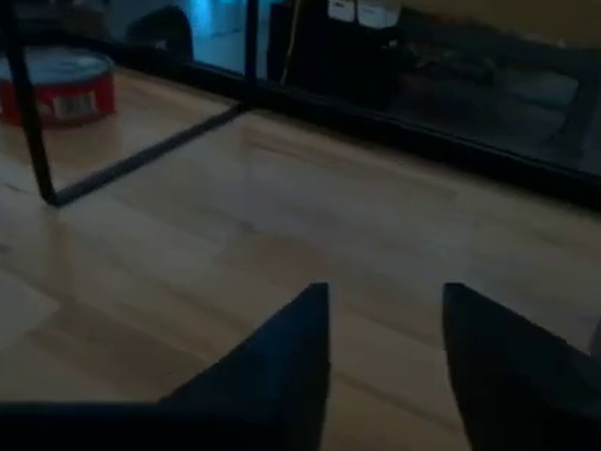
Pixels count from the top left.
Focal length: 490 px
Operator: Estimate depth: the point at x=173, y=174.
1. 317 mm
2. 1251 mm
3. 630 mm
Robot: 1
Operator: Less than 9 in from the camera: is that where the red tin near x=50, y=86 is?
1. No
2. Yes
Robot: 1
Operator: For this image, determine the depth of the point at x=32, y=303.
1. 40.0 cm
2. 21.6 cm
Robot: 2
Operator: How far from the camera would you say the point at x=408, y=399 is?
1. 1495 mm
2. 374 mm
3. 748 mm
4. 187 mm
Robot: 4
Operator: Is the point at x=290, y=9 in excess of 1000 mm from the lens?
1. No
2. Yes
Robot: 2
